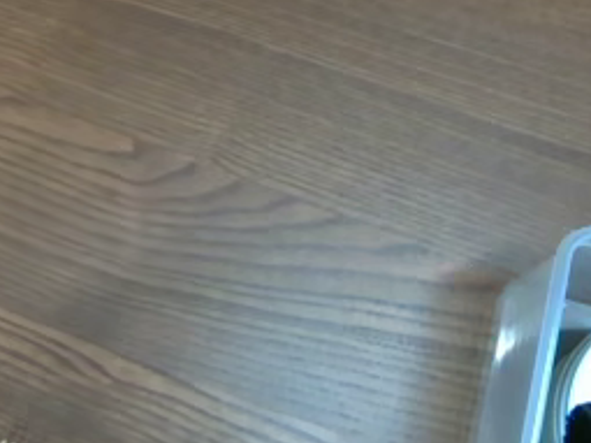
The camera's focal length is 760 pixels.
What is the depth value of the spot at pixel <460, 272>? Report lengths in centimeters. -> 46.4 centimeters
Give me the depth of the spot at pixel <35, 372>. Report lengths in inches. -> 16.3 inches
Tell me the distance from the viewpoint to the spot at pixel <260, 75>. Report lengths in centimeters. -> 47.7 centimeters
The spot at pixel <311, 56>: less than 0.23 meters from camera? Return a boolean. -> false
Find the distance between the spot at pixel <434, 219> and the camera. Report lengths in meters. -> 0.469 meters
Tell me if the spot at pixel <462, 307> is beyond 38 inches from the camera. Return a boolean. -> false
